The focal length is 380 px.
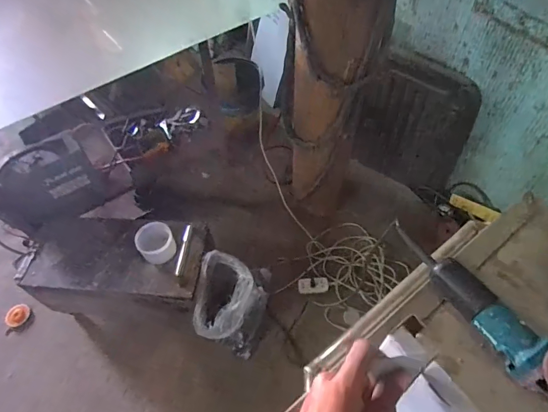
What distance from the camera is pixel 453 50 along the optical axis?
136.5cm

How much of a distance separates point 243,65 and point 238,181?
1.838 feet

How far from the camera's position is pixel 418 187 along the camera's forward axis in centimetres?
172.4

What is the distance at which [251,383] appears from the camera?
1.343m

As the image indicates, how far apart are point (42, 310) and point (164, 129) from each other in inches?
34.97

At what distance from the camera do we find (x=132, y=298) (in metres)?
1.287

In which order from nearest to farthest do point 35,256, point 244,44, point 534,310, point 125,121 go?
1. point 534,310
2. point 35,256
3. point 125,121
4. point 244,44

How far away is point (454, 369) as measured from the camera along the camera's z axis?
23.27 inches

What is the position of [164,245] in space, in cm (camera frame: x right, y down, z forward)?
(-35.3, 13.0, 123.1)

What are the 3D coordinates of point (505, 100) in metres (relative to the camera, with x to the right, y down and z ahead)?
(0.776, -0.352, 1.279)

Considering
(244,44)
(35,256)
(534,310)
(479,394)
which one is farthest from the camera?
(244,44)

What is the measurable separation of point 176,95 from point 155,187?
425 mm

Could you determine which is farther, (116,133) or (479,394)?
(116,133)

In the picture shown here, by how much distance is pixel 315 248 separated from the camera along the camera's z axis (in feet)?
5.221

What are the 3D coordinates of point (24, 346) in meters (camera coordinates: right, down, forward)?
(-0.930, 0.524, 1.411)

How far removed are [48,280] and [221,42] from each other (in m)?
1.632

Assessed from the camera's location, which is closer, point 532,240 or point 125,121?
point 532,240

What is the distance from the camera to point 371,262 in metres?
1.551

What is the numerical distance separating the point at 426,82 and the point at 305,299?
97.8cm

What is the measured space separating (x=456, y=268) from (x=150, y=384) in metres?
1.121

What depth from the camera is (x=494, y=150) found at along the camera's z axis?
140.0 cm

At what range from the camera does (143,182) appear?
1680mm

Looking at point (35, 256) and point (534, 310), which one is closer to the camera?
point (534, 310)
